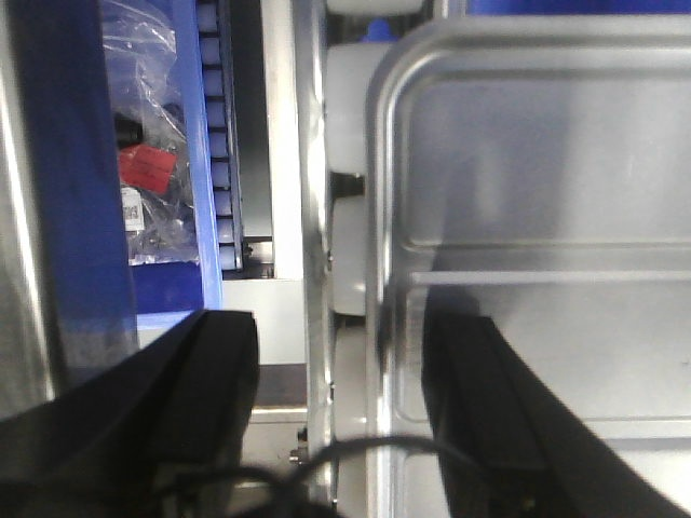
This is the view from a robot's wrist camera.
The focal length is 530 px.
How much farther from the viewer is point (x=315, y=435) than point (x=581, y=299) in mm?
Answer:
23 millimetres
Report the point-to-point distance between point (x=315, y=435) and point (x=187, y=412).
A. 65 millimetres B. 120 millimetres
Answer:
A. 65 millimetres
How far from the camera would you say point (x=335, y=196) is?
A. 125 millimetres B. 60 millimetres
Answer:
A. 125 millimetres
Work out how much farther point (x=30, y=369) lies from the camera than point (x=187, y=412) does.
A. 27 millimetres B. 15 millimetres
Answer:
A. 27 millimetres
Camera-wise, point (x=518, y=501) or point (x=58, y=154), which is closer?
A. point (x=58, y=154) B. point (x=518, y=501)
Answer:
B. point (x=518, y=501)
How far are point (x=335, y=196) and point (x=518, y=501) from each other?
A. 120 millimetres B. 73 millimetres
Answer:
B. 73 millimetres
Any idea how far point (x=30, y=369) is from point (x=581, y=299)?
A. 117 millimetres B. 54 millimetres C. 250 millimetres
Answer:
A. 117 millimetres
